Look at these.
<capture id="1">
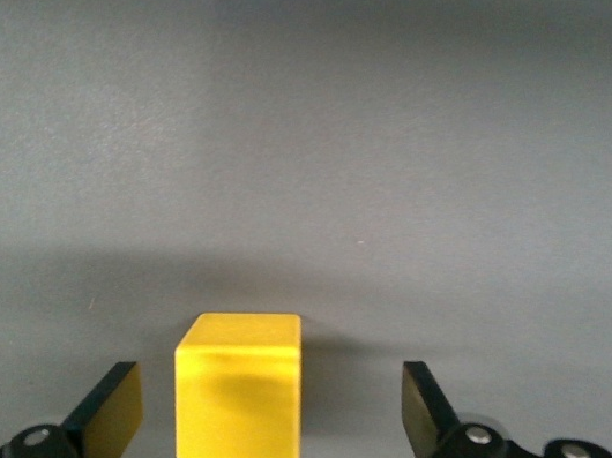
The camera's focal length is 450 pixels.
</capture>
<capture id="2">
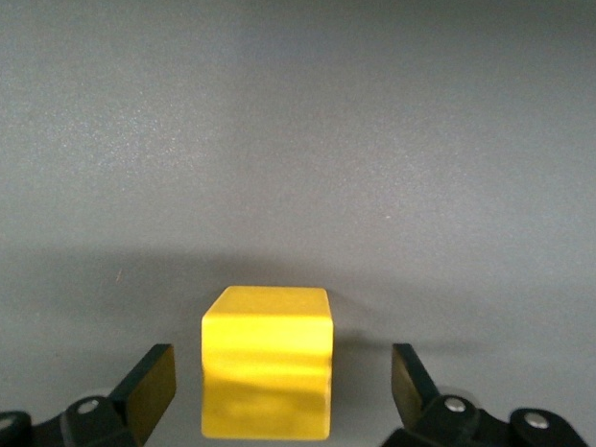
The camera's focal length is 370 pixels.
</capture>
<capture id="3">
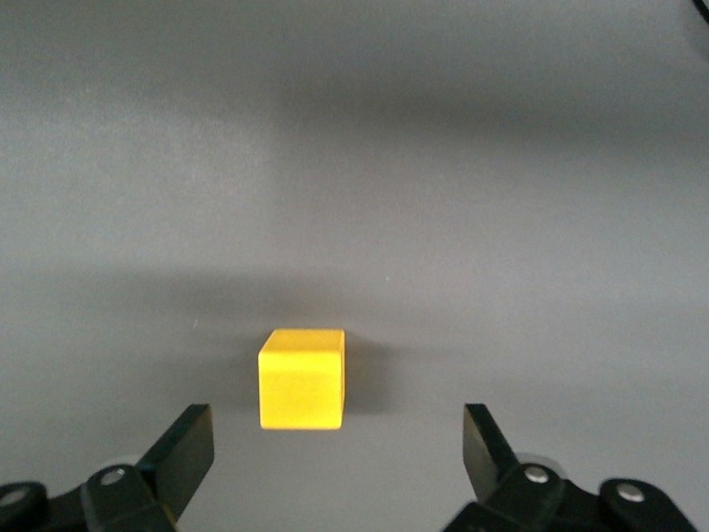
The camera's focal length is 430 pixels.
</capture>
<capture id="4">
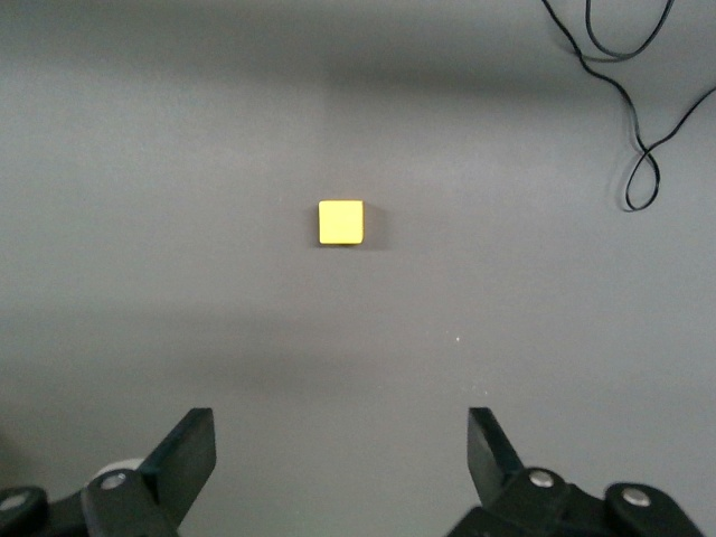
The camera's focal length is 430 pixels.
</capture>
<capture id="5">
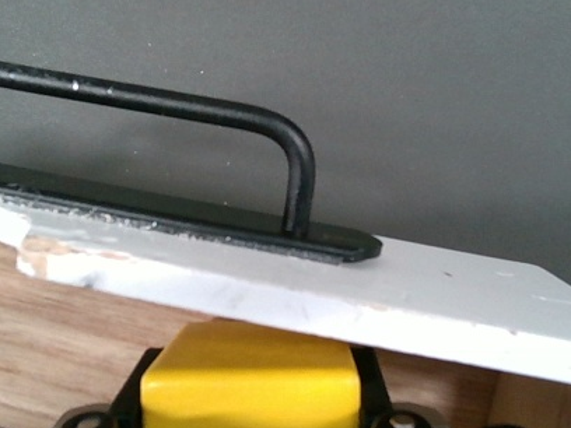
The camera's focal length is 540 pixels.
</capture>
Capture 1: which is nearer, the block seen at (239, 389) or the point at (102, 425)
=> The point at (102, 425)
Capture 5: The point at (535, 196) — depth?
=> 29 centimetres
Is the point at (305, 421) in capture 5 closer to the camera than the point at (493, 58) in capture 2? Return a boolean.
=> True
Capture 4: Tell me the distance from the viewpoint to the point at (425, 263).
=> 57 centimetres
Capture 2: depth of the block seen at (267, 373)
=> 14 centimetres
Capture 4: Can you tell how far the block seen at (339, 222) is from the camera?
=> 51 centimetres
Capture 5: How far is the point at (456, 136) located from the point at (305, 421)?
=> 20 centimetres
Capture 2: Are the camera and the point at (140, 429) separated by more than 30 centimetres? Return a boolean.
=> False
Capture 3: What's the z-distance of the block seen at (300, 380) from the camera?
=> 26 centimetres
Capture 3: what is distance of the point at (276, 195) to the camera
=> 29 centimetres
